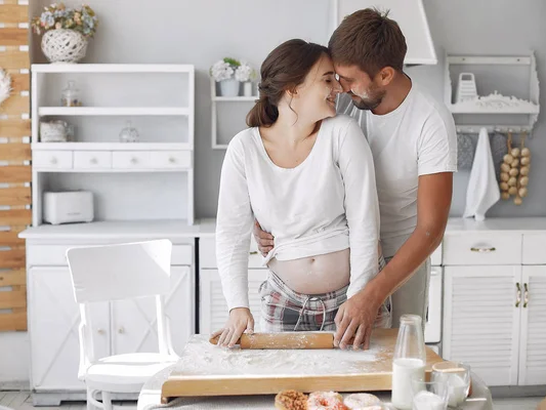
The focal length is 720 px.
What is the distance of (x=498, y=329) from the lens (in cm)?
358

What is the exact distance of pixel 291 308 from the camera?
1.93 m

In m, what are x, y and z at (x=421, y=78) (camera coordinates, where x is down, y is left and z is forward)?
(-0.70, -0.82, 3.97)

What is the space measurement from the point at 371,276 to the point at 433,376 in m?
0.44

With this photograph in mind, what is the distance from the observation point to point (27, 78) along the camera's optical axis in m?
3.67

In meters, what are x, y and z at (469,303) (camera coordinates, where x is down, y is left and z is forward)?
(0.49, -0.97, 3.56)

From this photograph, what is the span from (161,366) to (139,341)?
756 mm

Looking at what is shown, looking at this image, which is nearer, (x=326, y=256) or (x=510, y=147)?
(x=326, y=256)

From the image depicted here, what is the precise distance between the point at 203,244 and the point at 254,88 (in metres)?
0.91

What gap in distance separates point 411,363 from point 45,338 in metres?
2.48

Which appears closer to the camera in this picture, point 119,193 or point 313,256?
point 313,256

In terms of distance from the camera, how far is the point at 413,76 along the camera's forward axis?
3.95 m

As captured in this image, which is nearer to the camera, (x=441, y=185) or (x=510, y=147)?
(x=441, y=185)

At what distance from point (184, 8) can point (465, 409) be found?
9.68 ft

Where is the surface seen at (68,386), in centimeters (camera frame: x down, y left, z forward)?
(88, 99, 352)

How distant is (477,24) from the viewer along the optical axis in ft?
13.0

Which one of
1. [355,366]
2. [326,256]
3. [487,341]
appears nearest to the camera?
[355,366]

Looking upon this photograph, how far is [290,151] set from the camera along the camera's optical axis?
1.86 meters

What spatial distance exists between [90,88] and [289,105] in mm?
2278

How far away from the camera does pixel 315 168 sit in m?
1.81

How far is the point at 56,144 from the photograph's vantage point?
3601 millimetres

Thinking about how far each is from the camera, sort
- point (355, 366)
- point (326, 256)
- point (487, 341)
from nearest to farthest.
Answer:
point (355, 366) < point (326, 256) < point (487, 341)

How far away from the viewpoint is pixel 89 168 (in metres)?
3.62
